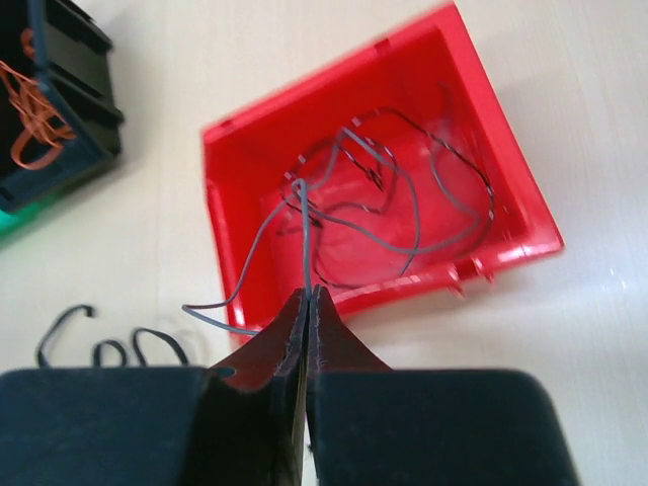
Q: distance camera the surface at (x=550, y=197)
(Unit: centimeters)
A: 21.9 centimeters.
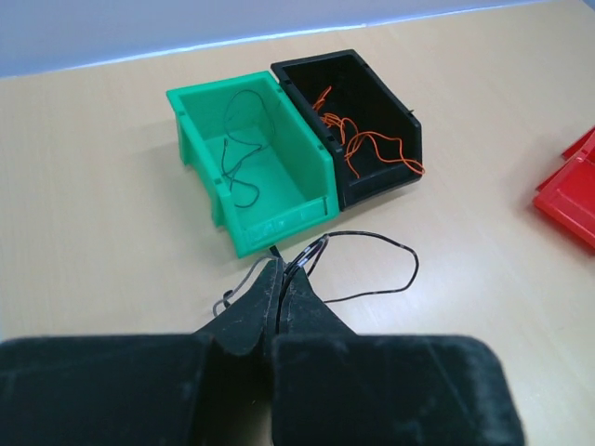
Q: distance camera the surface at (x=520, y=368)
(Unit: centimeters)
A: 36.7 centimeters.
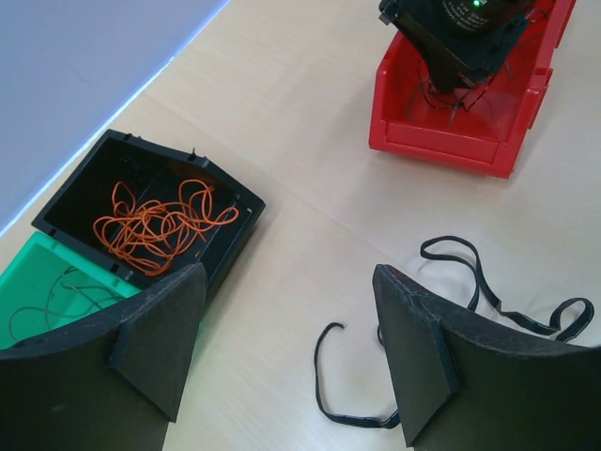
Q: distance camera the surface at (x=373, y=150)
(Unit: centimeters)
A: 36.4 centimeters.
